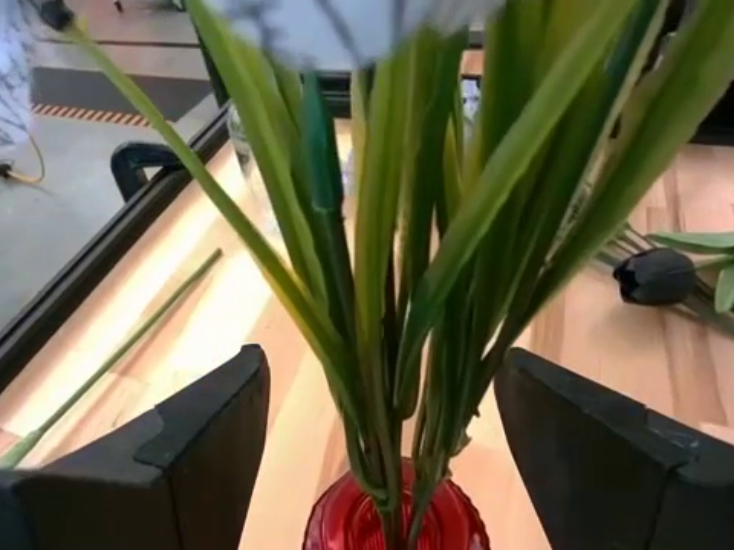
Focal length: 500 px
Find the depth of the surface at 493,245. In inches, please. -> Looks like 2.7 inches.
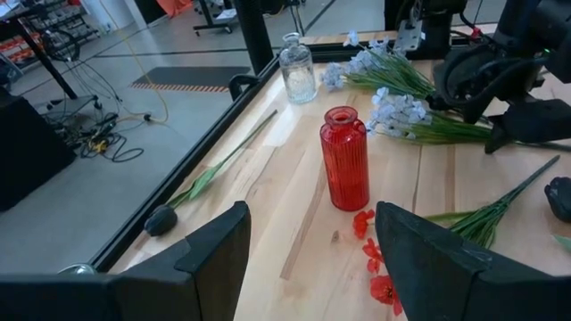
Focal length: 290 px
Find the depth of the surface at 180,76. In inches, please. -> Looks like 124.1 inches.
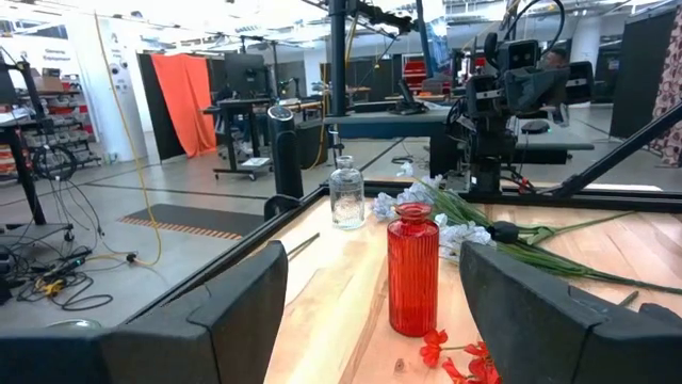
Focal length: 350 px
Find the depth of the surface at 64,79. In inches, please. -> Looks like 198.5 inches.
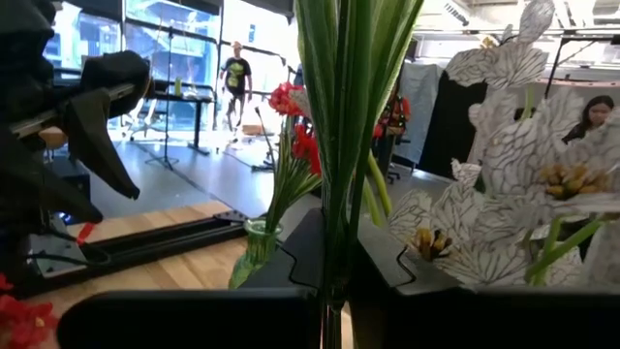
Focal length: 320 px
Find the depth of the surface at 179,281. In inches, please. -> Looks like 18.6 inches.
